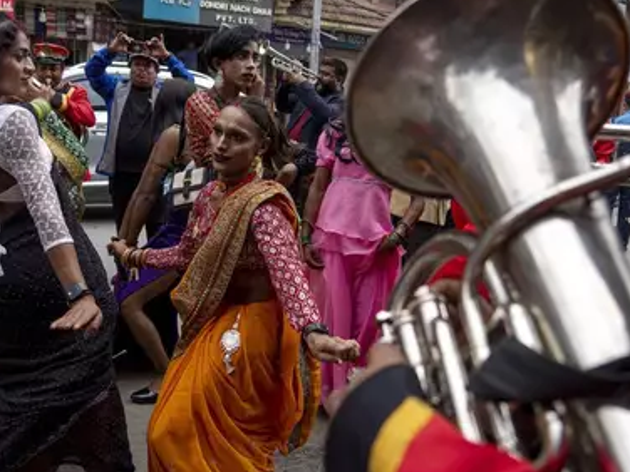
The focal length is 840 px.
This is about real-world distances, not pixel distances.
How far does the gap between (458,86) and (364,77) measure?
4.8 inches

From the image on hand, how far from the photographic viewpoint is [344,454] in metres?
0.81

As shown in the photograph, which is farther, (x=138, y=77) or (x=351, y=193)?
(x=138, y=77)

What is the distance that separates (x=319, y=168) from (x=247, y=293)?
5.70 feet

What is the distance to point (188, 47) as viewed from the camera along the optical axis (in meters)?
16.2

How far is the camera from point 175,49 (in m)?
16.1

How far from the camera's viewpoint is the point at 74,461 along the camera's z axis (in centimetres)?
267

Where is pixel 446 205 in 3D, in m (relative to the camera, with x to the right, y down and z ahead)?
(0.68, -0.16, 4.34)

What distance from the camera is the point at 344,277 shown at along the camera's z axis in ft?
13.7

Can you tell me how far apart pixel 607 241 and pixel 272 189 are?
6.27ft

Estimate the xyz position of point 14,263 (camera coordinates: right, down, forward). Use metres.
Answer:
(-0.90, 0.08, 2.49)

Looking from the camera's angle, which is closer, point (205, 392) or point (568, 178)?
point (568, 178)

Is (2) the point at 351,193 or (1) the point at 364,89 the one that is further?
(2) the point at 351,193

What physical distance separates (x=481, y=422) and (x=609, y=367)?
0.19 meters

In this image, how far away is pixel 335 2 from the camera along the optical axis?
1772 centimetres

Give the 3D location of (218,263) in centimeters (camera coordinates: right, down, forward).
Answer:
(-31, 9, 265)

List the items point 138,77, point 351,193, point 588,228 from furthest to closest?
point 138,77, point 351,193, point 588,228

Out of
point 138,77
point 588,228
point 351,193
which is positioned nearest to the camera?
point 588,228

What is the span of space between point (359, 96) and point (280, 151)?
1919 mm

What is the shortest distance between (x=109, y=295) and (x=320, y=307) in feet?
5.79

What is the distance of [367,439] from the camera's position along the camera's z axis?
2.57ft

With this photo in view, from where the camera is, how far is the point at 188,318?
272 centimetres

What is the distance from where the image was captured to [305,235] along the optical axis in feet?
14.3
